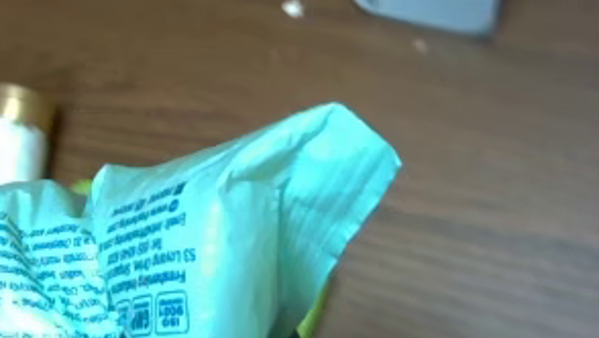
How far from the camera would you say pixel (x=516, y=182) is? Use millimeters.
385 mm
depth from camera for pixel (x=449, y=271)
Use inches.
14.9 in
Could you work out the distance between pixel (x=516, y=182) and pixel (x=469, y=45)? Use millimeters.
89 mm
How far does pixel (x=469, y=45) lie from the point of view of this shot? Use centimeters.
41.5 cm
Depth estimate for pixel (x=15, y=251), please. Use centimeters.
9.4 cm
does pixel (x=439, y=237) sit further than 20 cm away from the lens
Yes
